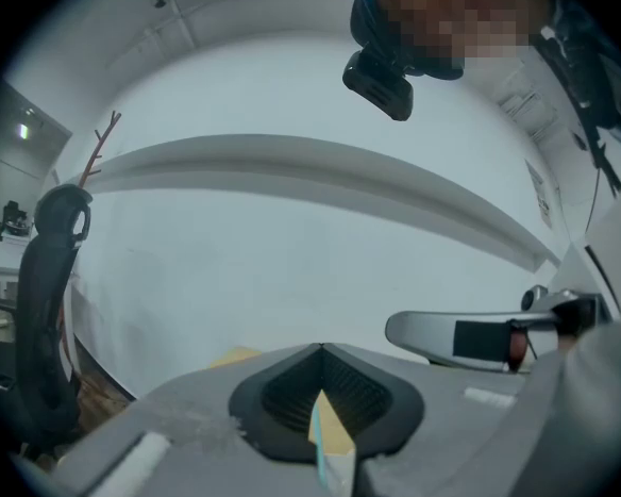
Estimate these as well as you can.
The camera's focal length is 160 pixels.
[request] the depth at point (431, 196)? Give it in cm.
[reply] ~58.8 cm
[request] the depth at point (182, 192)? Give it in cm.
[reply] ~61.9 cm
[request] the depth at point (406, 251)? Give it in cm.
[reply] ~56.8 cm
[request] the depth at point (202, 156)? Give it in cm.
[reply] ~61.5 cm
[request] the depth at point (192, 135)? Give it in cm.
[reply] ~48.7 cm
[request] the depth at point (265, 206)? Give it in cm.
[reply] ~59.8 cm
